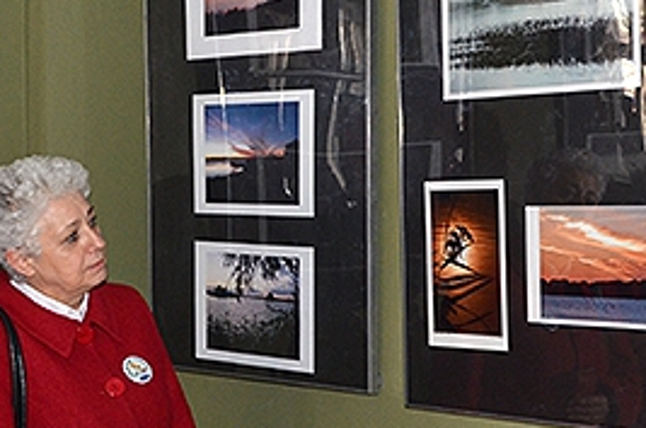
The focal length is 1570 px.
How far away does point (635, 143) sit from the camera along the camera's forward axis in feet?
9.34

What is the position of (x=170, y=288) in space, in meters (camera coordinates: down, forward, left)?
(0.18, 3.77, 0.37)

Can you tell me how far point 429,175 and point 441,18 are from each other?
1.02ft

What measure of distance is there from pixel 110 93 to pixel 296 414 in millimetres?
941

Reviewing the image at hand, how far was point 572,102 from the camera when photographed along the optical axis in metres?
2.93

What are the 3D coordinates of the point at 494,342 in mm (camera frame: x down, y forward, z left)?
(249, 3073, -331)

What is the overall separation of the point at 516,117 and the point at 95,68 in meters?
1.25

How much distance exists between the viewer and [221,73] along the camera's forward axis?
3612 mm

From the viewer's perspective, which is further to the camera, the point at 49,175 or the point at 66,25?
the point at 66,25

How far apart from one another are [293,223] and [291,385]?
0.37m

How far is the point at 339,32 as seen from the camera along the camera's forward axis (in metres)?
3.36

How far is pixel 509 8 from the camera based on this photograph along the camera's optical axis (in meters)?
3.02

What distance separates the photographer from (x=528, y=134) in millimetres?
2996

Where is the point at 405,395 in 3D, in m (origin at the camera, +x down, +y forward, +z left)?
(0.38, 3.26, -0.17)

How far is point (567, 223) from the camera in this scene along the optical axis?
294 cm

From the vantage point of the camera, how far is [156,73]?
149 inches

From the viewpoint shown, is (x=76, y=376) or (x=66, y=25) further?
(x=66, y=25)

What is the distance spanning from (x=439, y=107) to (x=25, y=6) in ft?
3.98

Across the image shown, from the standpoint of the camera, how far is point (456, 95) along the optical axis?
3.12m

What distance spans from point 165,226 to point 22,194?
2.60ft
